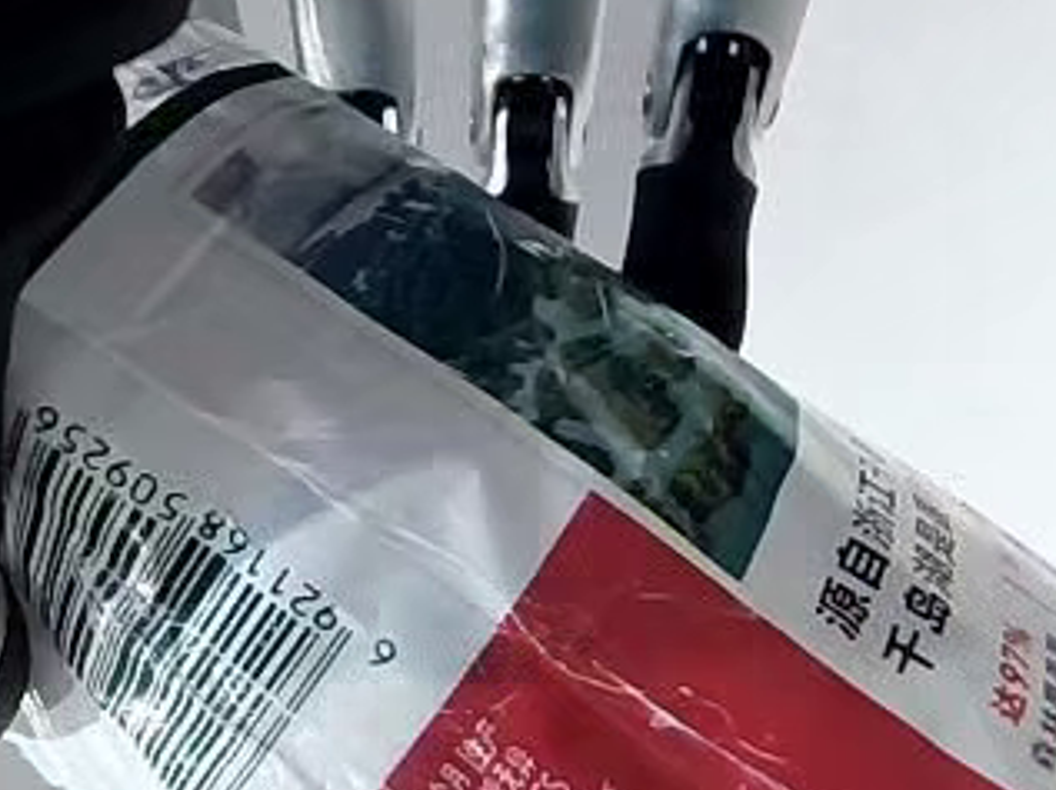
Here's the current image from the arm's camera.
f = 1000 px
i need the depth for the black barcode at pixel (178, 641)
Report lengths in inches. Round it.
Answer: 3 in
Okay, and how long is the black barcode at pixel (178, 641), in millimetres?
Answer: 29 mm
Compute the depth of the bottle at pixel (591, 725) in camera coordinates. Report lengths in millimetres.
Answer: 73 mm
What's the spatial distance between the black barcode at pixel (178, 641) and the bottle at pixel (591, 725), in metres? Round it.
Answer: 0.03 m
